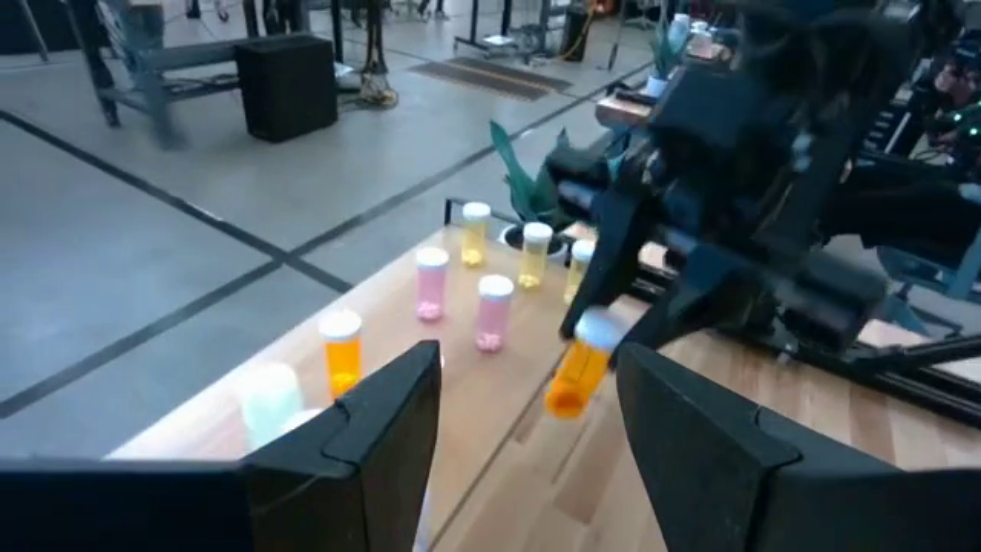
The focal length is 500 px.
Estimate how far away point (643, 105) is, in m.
1.75
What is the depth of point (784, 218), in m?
0.25
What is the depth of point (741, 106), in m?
0.23
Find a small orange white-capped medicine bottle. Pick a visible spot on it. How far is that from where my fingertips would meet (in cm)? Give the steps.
Where the fingertips would meet: at (539, 367), depth ≈ 11.0 cm
Small orange white-capped medicine bottle: at (601, 328), depth ≈ 24.3 cm
Ahead = object depth - fingertip depth = 24.3 - 11.0 = 13.3 cm
Right of the fingertips ≈ 4.3 cm
Down from the fingertips ≈ 0.5 cm
Distance = √(ahead² + right² + down²) = √(13.3² + 4.3² + 0.5²) = 14.0 cm
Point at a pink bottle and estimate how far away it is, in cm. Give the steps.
Location: (495, 289)
Opposite edges: (492, 352), (496, 275)
Apparent size = √((496 - 492)² + (352 - 275)²) = 77 px
Actual size ≈ 6.5 cm
Distance = focal length · actual size / apparent size = 500 · 6.5 / 77 = 42.2 cm
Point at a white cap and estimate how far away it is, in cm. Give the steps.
Location: (342, 321)
Opposite edges: (319, 325), (360, 325)
Apparent size = 360 - 319 = 41 px
Actual size ≈ 2.7 cm
Distance = focal length · actual size / apparent size = 500 · 2.7 / 41 = 32.9 cm
